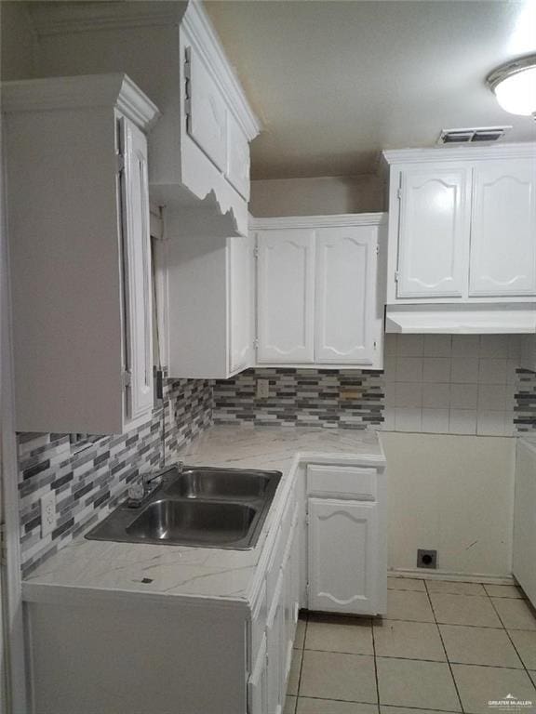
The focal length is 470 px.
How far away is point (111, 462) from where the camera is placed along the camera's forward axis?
1.73 m

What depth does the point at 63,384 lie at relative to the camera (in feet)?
3.93

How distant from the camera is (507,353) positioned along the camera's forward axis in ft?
9.09

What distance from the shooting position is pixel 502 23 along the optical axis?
138 cm

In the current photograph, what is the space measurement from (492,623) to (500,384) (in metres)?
1.28

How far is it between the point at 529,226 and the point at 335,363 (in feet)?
3.91

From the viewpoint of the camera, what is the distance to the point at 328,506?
2373 millimetres

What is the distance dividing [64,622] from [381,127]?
223 centimetres

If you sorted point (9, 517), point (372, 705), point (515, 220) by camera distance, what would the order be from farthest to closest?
1. point (515, 220)
2. point (372, 705)
3. point (9, 517)

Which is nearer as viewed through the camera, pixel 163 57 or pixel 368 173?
pixel 163 57

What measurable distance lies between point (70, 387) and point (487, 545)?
8.73 feet

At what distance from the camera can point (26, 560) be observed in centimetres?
126

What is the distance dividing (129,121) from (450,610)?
273 cm

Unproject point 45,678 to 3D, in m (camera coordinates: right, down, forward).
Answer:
(-0.60, 0.87, 1.28)

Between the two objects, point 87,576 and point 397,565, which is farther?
point 397,565

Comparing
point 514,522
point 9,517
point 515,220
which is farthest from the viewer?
point 514,522

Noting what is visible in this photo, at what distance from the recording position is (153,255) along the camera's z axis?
2.00 metres

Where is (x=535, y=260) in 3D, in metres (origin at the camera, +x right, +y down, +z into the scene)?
(1.34, -0.48, 2.37)

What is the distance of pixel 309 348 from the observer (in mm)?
2652

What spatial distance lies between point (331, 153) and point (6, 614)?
2.37 m

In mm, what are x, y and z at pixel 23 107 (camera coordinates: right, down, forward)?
(-586, -599, 1139)

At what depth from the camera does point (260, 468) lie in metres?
2.19

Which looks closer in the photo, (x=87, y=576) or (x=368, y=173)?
(x=87, y=576)
